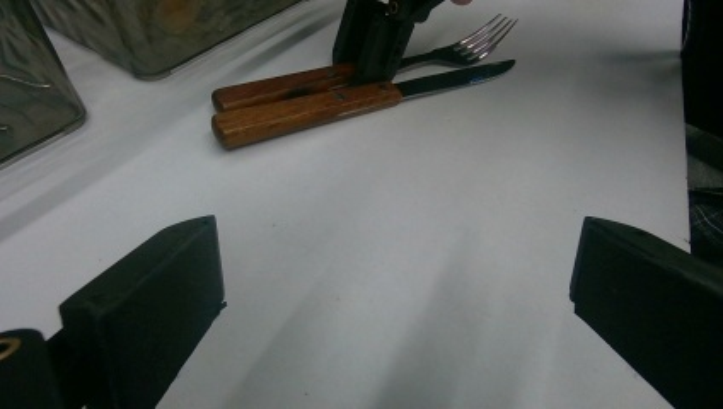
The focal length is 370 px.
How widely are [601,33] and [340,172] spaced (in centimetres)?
29.1

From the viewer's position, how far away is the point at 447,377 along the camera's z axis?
0.409 ft

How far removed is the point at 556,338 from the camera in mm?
140

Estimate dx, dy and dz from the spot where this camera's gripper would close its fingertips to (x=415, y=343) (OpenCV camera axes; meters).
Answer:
(0.009, 0.041, 0.016)

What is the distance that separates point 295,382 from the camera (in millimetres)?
116

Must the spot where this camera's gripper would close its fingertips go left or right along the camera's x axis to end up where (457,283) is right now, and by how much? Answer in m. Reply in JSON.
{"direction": "right", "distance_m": 0.029}

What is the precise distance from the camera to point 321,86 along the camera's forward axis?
0.19 meters

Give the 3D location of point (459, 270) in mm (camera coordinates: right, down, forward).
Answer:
(40, 27, 151)

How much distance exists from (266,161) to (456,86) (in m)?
0.13

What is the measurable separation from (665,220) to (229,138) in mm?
219

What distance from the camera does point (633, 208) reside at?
0.620 feet

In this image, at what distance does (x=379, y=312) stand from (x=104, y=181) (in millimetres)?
122

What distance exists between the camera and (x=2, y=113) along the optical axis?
0.14 meters

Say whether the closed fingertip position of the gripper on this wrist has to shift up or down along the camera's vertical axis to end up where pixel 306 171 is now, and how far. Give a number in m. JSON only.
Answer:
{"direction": "up", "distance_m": 0.023}

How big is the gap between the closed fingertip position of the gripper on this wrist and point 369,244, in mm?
39

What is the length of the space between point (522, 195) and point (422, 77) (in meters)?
0.10

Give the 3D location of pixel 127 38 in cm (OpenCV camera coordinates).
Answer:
(-11.0, -7.8, 17.2)

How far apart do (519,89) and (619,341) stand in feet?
0.67

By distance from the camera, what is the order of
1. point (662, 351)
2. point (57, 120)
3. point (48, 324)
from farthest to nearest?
point (57, 120) → point (48, 324) → point (662, 351)

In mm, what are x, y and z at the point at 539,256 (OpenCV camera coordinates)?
(78, 23, 161)

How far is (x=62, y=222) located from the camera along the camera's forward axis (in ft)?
0.45

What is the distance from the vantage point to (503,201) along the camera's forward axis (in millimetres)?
178

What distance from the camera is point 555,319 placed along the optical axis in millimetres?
144

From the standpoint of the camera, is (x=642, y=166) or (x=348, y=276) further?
(x=642, y=166)

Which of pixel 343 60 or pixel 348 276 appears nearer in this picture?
pixel 348 276

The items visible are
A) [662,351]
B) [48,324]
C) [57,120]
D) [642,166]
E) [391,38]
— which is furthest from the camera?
[642,166]
